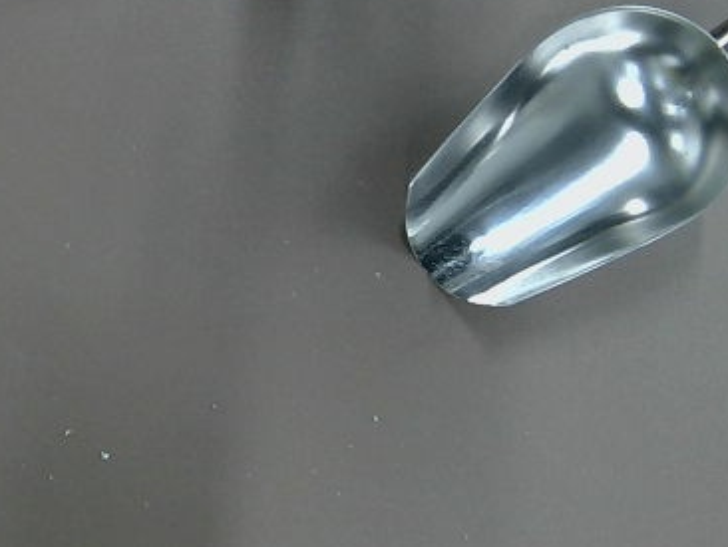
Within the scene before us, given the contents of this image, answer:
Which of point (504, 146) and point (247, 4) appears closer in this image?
point (504, 146)

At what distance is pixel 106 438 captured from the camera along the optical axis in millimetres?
393

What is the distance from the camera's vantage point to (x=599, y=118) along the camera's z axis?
40.7 cm

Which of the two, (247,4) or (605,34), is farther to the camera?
(247,4)

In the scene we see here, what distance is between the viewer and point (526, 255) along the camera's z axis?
403 millimetres

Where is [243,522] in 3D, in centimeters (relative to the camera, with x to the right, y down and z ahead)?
(-5.1, 10.6, 39.3)

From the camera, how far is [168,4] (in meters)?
0.425

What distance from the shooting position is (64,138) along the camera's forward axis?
1.350 ft

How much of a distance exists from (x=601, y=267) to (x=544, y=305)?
3.1 cm

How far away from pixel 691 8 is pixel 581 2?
0.167ft

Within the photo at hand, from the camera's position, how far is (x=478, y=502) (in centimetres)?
40.3

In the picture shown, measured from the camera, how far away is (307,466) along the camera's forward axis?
39.9 cm

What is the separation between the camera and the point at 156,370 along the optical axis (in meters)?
0.399

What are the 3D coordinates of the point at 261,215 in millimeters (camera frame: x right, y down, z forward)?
(-46, -26, 414)

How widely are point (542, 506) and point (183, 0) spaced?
0.916ft

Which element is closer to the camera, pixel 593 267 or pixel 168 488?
pixel 168 488

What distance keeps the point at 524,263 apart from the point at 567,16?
125 millimetres

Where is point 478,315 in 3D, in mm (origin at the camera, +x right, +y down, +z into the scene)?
(50, 18, 415)

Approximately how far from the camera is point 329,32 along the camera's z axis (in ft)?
1.409

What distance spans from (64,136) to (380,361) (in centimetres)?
17.7

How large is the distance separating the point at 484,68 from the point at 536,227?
3.28 inches
